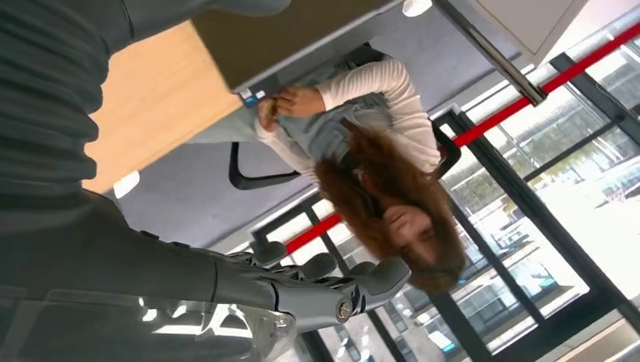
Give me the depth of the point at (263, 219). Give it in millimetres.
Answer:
It's 3399mm away.
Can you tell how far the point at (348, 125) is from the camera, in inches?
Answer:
35.3in.
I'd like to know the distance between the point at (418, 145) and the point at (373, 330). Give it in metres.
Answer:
I get 2.120m.
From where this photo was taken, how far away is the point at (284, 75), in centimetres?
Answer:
That's 63.0cm.
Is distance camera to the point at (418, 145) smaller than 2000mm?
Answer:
Yep.
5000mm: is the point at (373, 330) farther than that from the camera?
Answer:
Nope.
